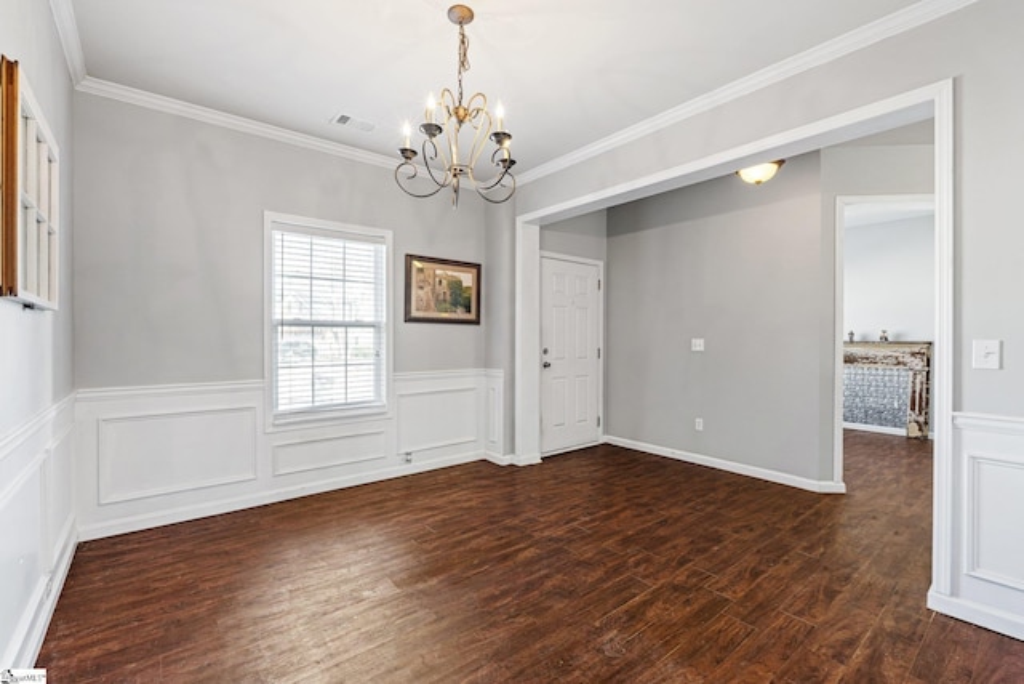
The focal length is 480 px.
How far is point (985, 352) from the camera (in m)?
2.094
